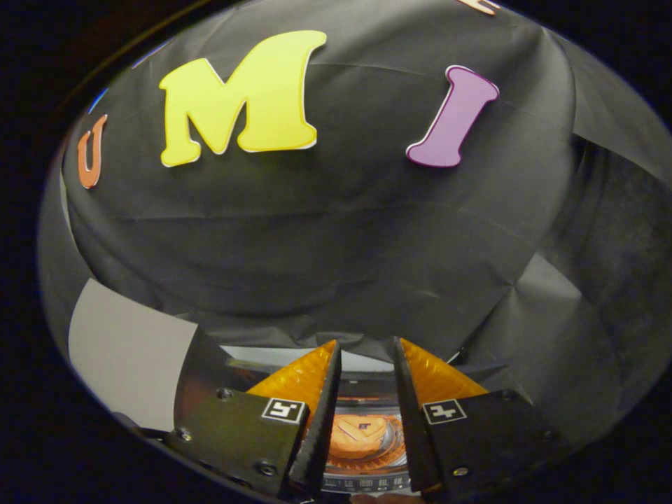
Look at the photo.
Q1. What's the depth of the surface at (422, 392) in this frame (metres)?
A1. The depth is 0.076 m.

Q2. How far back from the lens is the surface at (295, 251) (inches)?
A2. Roughly 22.2 in.

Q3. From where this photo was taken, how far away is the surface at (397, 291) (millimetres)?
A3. It's about 674 mm away.

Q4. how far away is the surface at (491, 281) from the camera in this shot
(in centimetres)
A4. The depth is 54.7 cm.

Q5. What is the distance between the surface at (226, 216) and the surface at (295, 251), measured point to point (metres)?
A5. I get 0.201 m.

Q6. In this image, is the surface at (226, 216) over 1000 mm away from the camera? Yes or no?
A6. no

